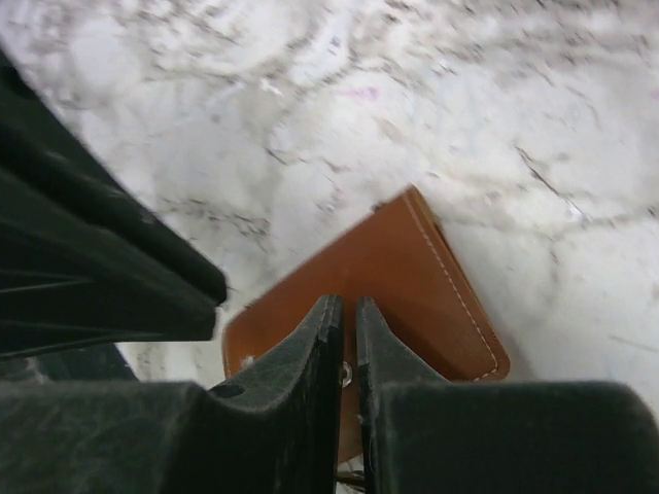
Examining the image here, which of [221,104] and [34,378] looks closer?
[221,104]

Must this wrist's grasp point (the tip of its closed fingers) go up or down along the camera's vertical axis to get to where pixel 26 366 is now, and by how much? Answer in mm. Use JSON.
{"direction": "down", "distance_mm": 65}

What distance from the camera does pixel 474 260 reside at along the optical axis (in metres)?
0.157

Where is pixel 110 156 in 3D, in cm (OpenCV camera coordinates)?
(-15.1, -6.2, 32.2)

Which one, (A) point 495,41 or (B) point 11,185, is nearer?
(B) point 11,185

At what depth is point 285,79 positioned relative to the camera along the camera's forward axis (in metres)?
0.233

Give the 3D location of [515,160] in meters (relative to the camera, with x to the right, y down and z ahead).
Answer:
(0.067, -0.031, 0.155)

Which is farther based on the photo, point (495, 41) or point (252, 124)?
point (252, 124)

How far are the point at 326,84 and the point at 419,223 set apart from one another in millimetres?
97

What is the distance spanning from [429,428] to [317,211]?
0.575ft

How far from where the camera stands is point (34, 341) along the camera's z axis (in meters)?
0.132

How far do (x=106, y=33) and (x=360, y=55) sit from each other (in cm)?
25.7

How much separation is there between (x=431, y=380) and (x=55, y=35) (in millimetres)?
485

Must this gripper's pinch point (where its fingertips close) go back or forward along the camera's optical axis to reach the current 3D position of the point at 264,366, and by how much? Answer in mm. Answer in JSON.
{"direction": "back", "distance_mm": 61}

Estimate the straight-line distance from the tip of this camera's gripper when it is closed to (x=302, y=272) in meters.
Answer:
0.041

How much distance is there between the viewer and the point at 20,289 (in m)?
0.122

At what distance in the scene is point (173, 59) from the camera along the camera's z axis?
29.9cm

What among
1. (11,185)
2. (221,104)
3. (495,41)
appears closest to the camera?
(11,185)

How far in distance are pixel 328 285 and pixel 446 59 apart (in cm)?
10.4

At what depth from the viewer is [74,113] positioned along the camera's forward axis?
36.7 centimetres

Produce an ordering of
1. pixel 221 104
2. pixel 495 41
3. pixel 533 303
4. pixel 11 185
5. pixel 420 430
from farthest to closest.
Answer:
pixel 221 104 → pixel 495 41 → pixel 533 303 → pixel 11 185 → pixel 420 430

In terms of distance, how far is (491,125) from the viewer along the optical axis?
6.41 inches

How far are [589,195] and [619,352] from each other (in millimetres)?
50

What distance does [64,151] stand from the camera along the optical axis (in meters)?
0.124

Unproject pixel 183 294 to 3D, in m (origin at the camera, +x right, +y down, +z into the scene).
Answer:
(-0.041, 0.014, 0.130)

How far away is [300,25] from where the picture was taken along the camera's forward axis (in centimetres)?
23.5

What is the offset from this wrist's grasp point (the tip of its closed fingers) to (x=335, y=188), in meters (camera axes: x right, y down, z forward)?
(-0.004, -0.046, 0.051)
